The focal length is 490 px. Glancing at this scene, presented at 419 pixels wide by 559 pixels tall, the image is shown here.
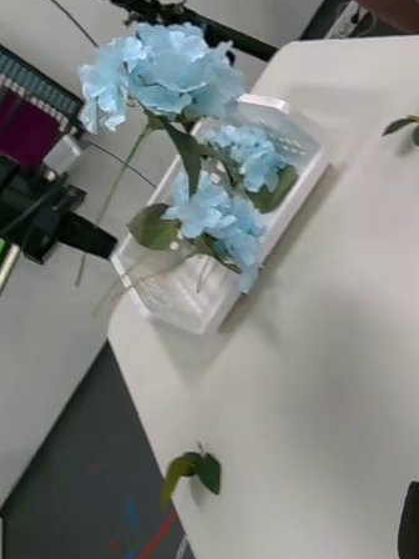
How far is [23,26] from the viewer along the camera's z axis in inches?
79.76

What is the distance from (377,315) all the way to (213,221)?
9.32 inches

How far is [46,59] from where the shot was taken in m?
2.110

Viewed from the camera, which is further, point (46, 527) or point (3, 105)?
point (46, 527)

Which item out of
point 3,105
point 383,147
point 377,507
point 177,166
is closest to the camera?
point 377,507

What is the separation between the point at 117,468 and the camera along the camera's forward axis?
2.208 metres

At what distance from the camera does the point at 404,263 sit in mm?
558

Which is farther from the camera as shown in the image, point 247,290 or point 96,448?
point 96,448

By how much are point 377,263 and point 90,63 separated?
79.95 inches

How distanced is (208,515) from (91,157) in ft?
6.367

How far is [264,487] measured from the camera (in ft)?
1.906

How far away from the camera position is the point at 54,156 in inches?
19.66

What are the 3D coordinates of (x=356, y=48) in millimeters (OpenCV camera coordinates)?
(239, -378, 797)

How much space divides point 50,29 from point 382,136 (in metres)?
1.927

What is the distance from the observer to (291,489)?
0.552m

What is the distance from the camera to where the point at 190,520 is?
65.1cm

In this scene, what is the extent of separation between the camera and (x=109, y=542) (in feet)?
6.657

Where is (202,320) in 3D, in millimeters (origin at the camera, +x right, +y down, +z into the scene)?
(-12, 64, 792)

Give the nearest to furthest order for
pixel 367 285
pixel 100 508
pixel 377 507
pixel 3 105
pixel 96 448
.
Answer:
pixel 377 507 < pixel 367 285 < pixel 3 105 < pixel 100 508 < pixel 96 448

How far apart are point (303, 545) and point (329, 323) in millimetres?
240

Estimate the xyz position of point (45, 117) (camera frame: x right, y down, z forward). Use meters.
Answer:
(-0.706, -0.698, 2.034)

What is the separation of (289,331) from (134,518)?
5.387ft
